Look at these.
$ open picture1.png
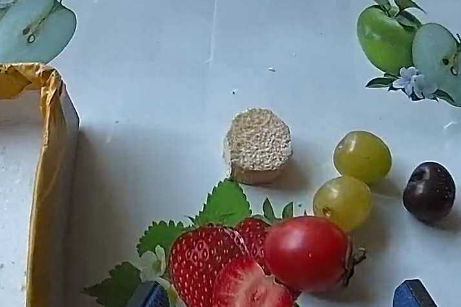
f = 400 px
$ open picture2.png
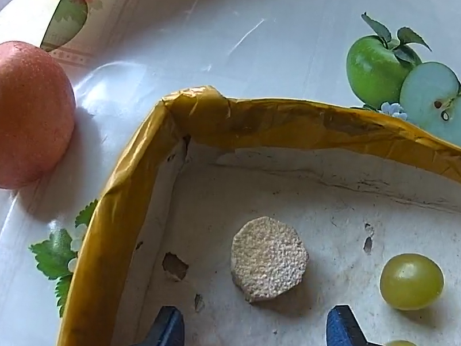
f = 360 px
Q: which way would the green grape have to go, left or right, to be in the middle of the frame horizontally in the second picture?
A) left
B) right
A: A) left
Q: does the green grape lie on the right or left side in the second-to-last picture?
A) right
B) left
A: A) right
